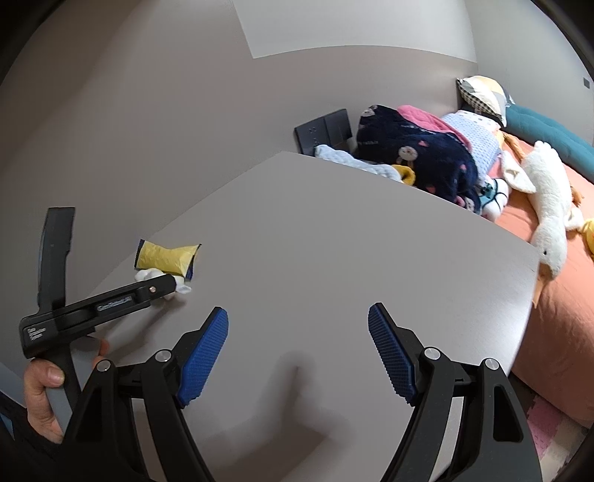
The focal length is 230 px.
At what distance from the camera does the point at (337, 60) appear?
~41.1cm
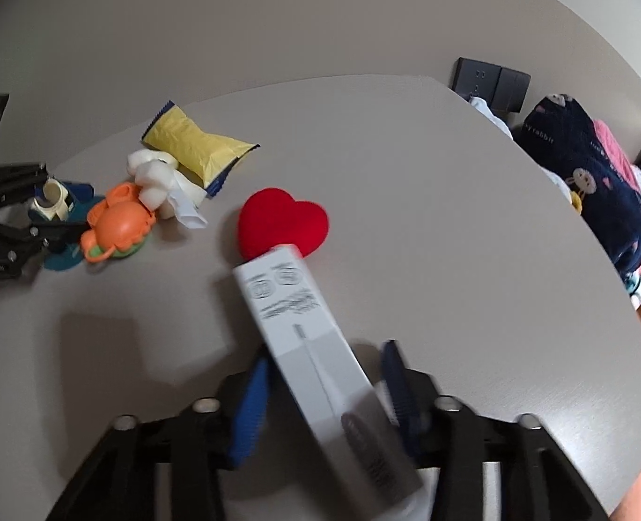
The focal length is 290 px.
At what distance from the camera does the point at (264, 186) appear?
~18.7cm
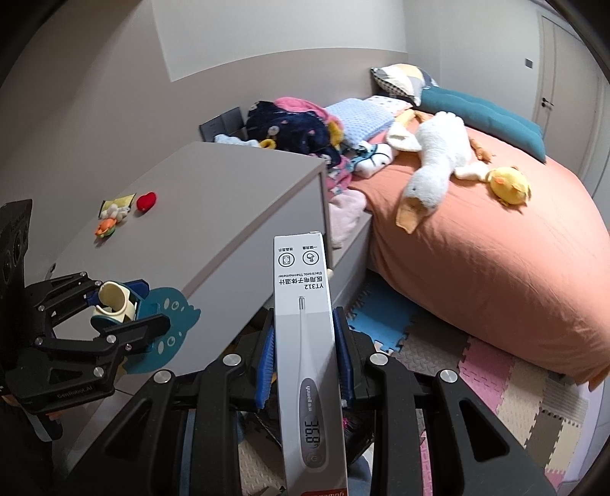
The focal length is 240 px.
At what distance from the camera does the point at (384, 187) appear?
~75.9cm
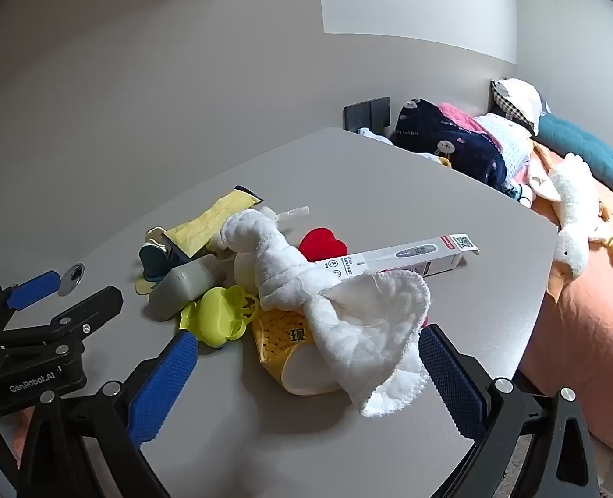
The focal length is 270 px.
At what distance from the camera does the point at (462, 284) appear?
~23.5cm
